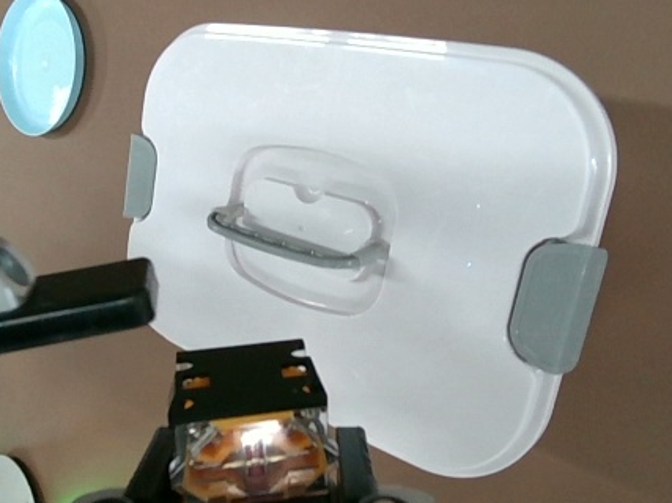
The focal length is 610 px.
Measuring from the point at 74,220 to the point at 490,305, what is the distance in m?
0.617

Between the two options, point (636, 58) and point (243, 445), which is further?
point (636, 58)

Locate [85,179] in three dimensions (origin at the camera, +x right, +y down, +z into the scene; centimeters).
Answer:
(-31.7, -9.1, 74.9)

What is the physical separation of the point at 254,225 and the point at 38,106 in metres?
0.534

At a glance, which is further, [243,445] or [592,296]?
[592,296]

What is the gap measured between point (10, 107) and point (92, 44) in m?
0.172

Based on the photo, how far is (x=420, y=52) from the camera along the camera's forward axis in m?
0.329

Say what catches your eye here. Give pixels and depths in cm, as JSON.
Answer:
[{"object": "orange switch", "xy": [251, 459], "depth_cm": 13.3}]

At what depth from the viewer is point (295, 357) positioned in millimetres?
151

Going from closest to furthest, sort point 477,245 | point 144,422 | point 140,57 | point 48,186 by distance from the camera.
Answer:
point 477,245
point 140,57
point 144,422
point 48,186

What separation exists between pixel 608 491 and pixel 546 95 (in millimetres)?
306

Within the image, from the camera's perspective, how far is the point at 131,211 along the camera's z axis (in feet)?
1.503

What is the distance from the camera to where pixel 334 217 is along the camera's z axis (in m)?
0.371

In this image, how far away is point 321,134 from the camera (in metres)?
0.367

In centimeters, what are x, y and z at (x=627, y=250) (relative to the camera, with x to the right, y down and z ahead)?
(19.9, -0.1, 42.8)

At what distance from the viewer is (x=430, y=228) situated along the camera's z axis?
33.7 cm

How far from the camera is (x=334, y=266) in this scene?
34.3 cm

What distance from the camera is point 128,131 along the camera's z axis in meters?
0.695
